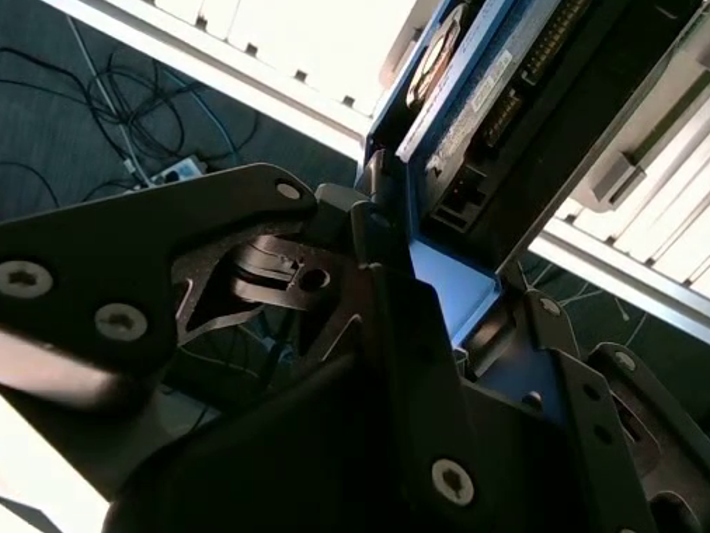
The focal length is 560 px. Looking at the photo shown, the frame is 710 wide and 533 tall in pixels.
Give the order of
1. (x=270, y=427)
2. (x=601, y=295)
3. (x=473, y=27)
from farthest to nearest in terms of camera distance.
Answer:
(x=601, y=295) → (x=473, y=27) → (x=270, y=427)

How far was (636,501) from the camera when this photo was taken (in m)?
0.08

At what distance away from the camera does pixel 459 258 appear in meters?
0.13

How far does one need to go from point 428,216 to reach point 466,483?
0.255 ft

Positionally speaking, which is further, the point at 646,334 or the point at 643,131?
the point at 646,334

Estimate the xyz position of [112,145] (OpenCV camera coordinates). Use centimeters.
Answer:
(-60.1, -30.3, 140.3)

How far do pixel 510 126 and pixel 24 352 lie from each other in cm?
10.4

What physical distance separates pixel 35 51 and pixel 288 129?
1.996 feet

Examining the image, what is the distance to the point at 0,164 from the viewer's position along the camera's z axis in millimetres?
1471

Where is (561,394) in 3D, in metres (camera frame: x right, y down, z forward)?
(0.035, 0.022, 0.094)

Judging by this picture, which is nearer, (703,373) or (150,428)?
(150,428)

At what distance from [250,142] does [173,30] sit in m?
0.96

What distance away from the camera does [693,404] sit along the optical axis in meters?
1.58

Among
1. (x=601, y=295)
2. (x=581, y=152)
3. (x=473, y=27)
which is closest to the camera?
(x=581, y=152)

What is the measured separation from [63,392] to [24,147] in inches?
63.88

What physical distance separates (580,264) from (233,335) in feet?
4.37

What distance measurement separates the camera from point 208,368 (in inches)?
67.91

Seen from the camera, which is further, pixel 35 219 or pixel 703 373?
pixel 703 373

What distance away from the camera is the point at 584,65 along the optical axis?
0.379 feet

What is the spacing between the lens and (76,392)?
67 millimetres

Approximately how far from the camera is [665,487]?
100 millimetres

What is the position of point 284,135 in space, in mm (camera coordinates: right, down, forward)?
(-168, -314, 1329)

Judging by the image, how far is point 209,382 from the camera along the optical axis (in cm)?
175.2
